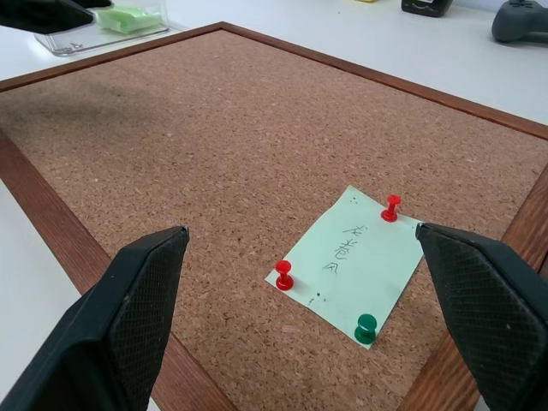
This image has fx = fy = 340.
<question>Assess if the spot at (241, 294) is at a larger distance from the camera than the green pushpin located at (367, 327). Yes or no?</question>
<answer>yes</answer>
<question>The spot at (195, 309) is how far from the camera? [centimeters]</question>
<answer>Somewhere near 13.5 cm.</answer>
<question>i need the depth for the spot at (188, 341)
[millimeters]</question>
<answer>The depth is 126 mm.</answer>
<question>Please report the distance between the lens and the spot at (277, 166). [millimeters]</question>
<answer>I'd say 204 mm.</answer>
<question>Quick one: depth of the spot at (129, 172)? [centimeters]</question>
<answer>The depth is 19.9 cm.</answer>
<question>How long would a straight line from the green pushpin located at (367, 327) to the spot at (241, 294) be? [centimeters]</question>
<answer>My estimate is 5.2 cm.</answer>
